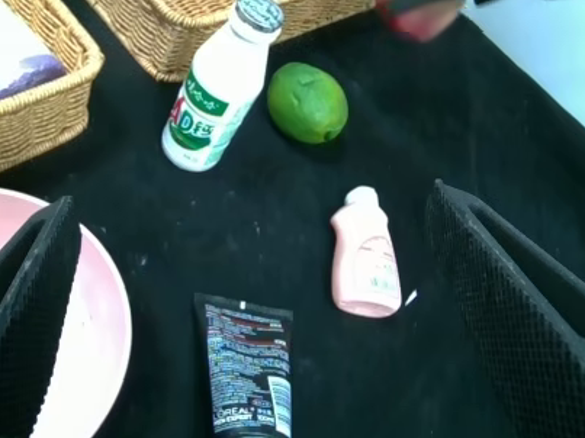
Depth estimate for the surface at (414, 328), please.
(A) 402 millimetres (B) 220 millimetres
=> (A)
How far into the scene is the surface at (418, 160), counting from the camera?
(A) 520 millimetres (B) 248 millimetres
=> (A)
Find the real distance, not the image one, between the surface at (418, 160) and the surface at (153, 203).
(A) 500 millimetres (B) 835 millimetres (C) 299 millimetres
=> (C)
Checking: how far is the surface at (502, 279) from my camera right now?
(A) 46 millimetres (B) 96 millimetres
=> (B)
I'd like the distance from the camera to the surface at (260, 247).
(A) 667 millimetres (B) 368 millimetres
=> (B)
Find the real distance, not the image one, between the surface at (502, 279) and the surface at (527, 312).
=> 8 millimetres
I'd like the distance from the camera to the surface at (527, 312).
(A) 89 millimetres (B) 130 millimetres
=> (A)
